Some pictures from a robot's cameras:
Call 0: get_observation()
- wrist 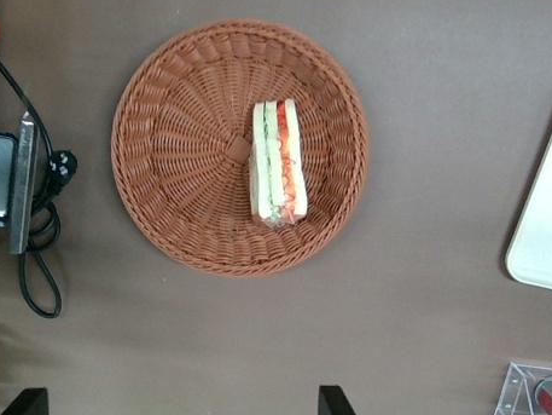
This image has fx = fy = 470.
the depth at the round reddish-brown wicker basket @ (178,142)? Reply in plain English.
The depth is 56.4 cm.
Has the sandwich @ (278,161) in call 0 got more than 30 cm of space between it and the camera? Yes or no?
yes
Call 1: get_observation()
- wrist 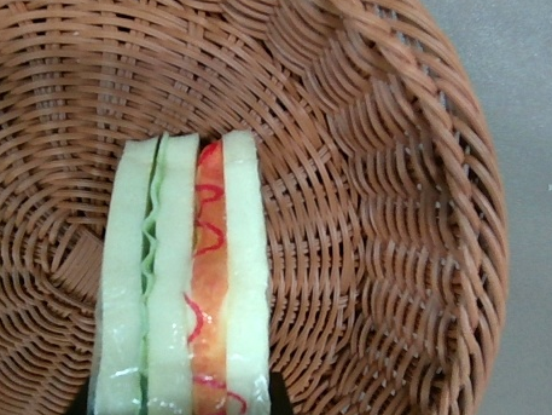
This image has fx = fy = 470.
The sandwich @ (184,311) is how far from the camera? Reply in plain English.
Around 13.2 cm.
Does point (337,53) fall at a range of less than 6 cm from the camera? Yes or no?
no
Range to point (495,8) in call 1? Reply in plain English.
I'd say 17.7 cm.
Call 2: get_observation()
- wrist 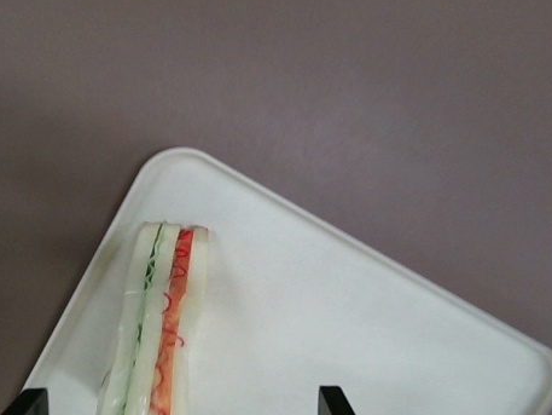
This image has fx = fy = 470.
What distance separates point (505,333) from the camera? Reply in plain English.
Roughly 37.9 cm.
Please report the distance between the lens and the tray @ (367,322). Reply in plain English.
The depth is 35.9 cm.
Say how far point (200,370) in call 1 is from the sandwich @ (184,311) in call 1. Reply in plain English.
It's about 1.7 cm.
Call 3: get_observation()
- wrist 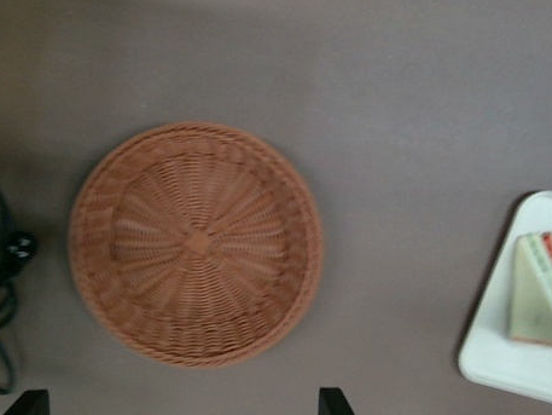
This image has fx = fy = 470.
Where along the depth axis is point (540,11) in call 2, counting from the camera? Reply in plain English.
The depth is 34.6 cm.
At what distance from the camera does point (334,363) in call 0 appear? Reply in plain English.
I'd say 65.6 cm.
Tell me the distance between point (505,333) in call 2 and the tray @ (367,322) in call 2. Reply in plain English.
~11.4 cm
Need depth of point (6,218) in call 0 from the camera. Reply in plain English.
About 52.7 cm.
